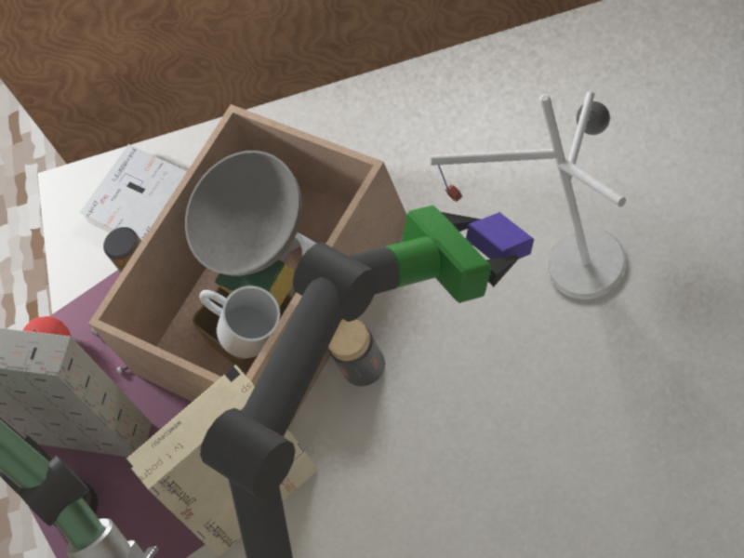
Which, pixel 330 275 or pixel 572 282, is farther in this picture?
pixel 572 282

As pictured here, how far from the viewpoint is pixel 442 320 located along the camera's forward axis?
2232 millimetres

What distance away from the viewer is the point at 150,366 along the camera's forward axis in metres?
2.204

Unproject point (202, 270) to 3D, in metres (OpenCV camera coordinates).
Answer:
(-0.252, -0.013, 2.352)

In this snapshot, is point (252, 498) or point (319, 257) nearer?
point (252, 498)

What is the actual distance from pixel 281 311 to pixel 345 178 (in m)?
0.214

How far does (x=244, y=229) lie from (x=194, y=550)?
1.473ft

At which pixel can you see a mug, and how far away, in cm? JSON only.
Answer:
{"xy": [244, 319], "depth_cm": 217.1}

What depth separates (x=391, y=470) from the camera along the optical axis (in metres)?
2.146

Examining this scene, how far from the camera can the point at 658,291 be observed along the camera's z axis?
2174mm

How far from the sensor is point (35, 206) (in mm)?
3337

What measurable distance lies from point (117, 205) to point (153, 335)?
23.9 cm

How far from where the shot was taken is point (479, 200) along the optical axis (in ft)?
7.571

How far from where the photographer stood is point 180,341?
231.1 cm

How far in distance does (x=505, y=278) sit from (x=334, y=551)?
454mm

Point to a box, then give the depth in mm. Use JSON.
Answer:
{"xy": [65, 396], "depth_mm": 2058}

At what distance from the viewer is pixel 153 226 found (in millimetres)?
2211

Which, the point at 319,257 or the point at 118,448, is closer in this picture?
the point at 319,257

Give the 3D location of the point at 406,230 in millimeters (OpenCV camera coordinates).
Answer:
(42, -58, 1891)
